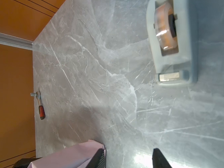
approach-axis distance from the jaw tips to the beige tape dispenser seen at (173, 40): 8.4 centimetres.
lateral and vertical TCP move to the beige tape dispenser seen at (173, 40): Right: 5.6 centimetres and up: 7.5 centimetres.
